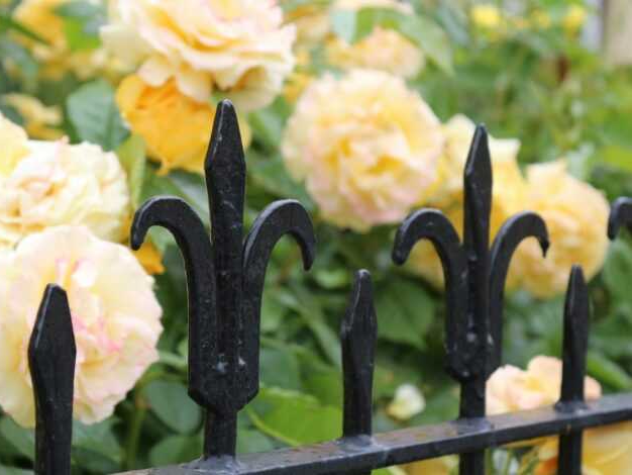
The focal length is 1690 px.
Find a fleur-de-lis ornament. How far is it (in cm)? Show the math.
Location: (225, 279)
Opposite edges: (222, 461), (225, 100)
Span in the image = sqrt((225 - 222)^2 + (461 - 100)^2) = 361 px
Actual span ≈ 18.1 cm
Distance = focal length * actual span / span in the image = 1690 * 18.1 / 361 = 84.7 cm
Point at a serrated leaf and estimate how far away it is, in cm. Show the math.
Location: (294, 417)
Opposite edges: (247, 407), (341, 428)
Span in the image = sqrt((341 - 247)^2 + (428 - 407)^2) = 96 px
Actual span ≈ 6.1 cm
Distance = focal length * actual span / span in the image = 1690 * 6.1 / 96 = 107.4 cm
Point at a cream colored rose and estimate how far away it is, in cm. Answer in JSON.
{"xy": [93, 311], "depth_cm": 88.0}
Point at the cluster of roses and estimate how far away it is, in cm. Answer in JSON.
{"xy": [17, 235], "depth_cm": 95.0}
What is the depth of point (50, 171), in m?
0.97
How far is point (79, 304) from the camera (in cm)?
88.0
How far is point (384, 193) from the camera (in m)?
1.26
